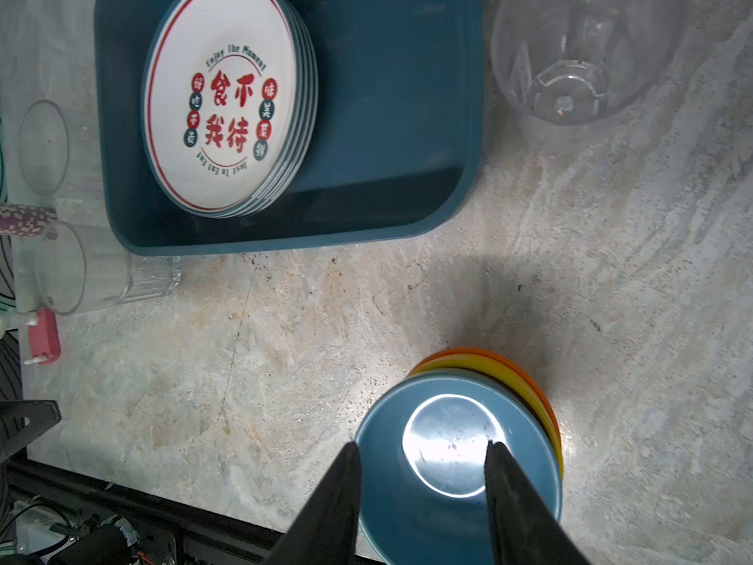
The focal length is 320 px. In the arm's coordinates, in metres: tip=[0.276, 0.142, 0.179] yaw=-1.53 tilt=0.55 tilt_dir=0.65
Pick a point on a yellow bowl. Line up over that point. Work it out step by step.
Yellow bowl: pixel (473, 361)
Going straight down, the gripper lands at: (471, 369)
Error right in the image ~ -0.001 m
Error up in the image ~ 0.000 m
Image right, in the arm's axes = (cos(yaw), sin(yaw)) = (cos(-1.53), sin(-1.53)) = (0.041, -0.999)
Image up, in the arm's axes = (-sin(yaw), cos(yaw)) = (0.999, 0.041)
Move = error right * image right + error up * image up = -0.001 * (0.041, -0.999) + 0.000 * (0.999, 0.041) = (0.000, 0.001) m
Goal = tip + move = (0.276, 0.142) + (0.000, 0.001) = (0.276, 0.143) m
Length of the move = sqrt(0.000**2 + 0.001**2) = 0.001 m
Lined up before moving (within 0.02 m)? 0.001 < 0.02, so yes
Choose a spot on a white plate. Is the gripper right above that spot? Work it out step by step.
White plate: pixel (222, 42)
Going straight down, the gripper lands at: (471, 369)
Error right in the image ~ -0.243 m
Error up in the image ~ 0.254 m
Image right, in the arm's axes = (cos(yaw), sin(yaw)) = (cos(-1.53), sin(-1.53)) = (0.041, -0.999)
Image up, in the arm's axes = (-sin(yaw), cos(yaw)) = (0.999, 0.041)
Move = error right * image right + error up * image up = -0.243 * (0.041, -0.999) + 0.254 * (0.999, 0.041) = (0.244, 0.253) m
Goal = tip + move = (0.276, 0.142) + (0.244, 0.253) = (0.520, 0.395) m
Length of the move = sqrt(0.244**2 + 0.253**2) = 0.351 m
Lined up (within 0.02 m)? 0.351 >= 0.02, so no
